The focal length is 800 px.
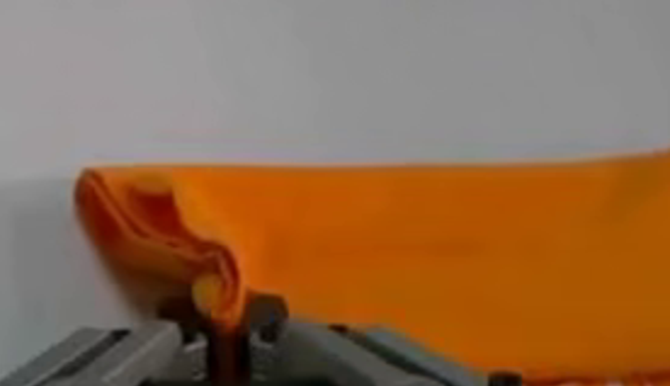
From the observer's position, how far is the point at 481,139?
345mm

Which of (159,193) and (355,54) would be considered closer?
(159,193)

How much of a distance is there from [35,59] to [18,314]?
0.120 metres

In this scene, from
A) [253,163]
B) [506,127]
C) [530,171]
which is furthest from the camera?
[506,127]

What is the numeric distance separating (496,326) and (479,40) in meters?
0.179

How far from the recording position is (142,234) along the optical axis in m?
0.252

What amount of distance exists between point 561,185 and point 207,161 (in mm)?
138

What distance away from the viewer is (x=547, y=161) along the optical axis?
349mm

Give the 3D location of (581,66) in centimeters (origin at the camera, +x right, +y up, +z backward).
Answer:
(12.0, 6.4, -42.4)

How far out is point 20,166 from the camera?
247 mm

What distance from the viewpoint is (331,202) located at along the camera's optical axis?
0.286 meters

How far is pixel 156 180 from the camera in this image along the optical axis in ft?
0.853

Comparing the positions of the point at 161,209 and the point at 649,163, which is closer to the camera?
the point at 161,209

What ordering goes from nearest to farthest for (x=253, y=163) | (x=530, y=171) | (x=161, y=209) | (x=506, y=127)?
1. (x=161, y=209)
2. (x=253, y=163)
3. (x=530, y=171)
4. (x=506, y=127)

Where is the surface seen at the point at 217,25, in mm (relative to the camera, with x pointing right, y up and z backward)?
(-52, 74, -347)

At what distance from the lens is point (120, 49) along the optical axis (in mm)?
310

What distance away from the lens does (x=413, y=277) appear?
0.924 feet

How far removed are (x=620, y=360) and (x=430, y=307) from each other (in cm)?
6.4

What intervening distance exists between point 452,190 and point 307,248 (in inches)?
2.41

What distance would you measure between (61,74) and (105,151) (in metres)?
0.046

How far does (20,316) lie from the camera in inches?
8.20

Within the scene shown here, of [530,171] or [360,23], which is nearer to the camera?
[530,171]

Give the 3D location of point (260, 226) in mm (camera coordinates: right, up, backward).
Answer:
(-26, -11, -273)
